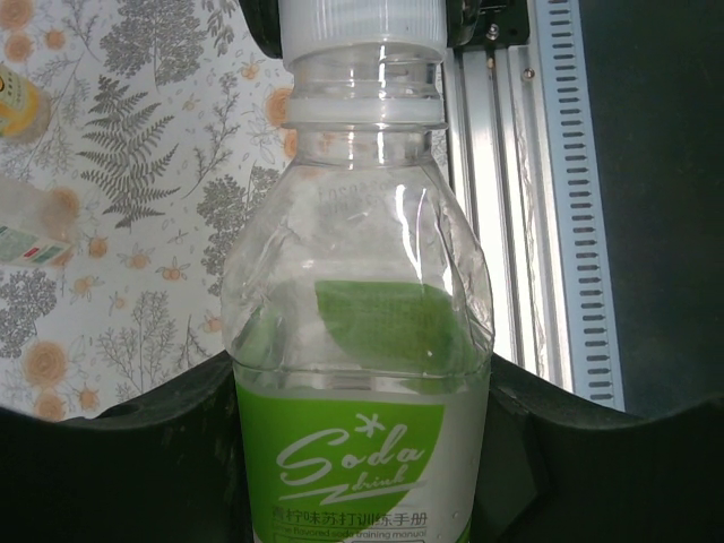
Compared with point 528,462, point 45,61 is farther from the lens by 37.2 centimeters.
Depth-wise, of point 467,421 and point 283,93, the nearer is point 467,421.
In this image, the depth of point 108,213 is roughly 41.9 centimeters.
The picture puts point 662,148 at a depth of 39.4 centimeters.
